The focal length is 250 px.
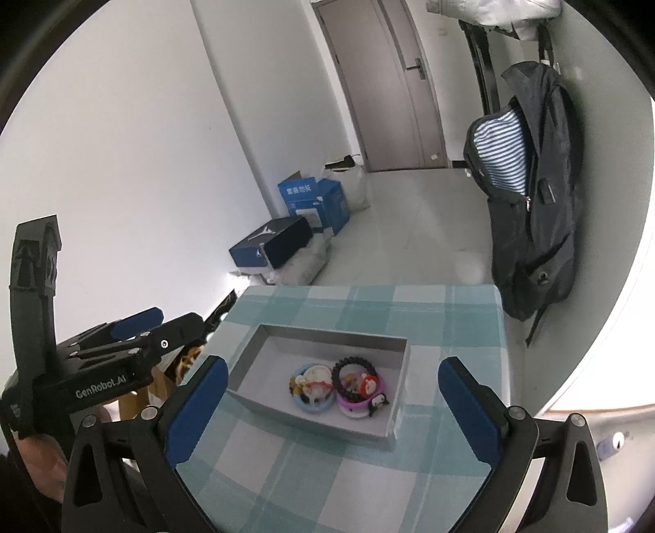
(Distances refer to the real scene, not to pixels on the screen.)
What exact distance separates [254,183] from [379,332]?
123.5cm

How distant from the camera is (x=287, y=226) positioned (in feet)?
3.794

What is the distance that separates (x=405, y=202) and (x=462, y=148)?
37.82 inches

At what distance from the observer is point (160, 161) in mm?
782

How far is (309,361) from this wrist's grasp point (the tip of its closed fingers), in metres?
0.194

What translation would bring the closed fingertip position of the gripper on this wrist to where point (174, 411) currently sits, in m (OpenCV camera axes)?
(-0.053, 0.004, -0.067)

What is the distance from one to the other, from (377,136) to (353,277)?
1.752m

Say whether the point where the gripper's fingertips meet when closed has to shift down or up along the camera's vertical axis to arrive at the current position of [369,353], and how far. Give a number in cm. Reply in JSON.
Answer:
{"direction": "down", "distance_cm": 3.7}

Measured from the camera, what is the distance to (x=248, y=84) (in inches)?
42.74

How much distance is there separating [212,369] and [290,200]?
1.472 m

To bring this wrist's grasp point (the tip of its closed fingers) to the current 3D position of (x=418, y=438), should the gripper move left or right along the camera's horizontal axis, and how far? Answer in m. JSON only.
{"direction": "right", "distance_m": 0.079}

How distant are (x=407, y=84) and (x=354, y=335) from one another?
2.373m

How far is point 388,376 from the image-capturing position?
0.262 meters

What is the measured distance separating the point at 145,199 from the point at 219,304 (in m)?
0.613

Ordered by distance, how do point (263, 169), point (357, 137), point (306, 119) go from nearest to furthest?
point (263, 169) → point (306, 119) → point (357, 137)

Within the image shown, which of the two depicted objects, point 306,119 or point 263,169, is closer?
point 263,169

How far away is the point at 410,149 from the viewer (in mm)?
2086

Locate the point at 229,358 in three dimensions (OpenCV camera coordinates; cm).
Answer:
(-16.1, 11.4, 35.1)

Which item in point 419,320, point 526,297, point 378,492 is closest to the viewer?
point 378,492

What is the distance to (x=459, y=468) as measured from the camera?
6.38 inches

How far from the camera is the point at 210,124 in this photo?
0.942 m

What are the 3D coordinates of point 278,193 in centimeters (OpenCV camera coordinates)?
(-34.5, -56.2, 146.1)

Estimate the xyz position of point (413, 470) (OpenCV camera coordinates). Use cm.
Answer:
(7.2, 17.0, 17.6)

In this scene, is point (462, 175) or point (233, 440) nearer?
point (233, 440)

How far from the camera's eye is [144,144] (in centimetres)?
69.4

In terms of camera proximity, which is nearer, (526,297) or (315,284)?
(526,297)

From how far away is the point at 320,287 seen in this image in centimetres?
42.3
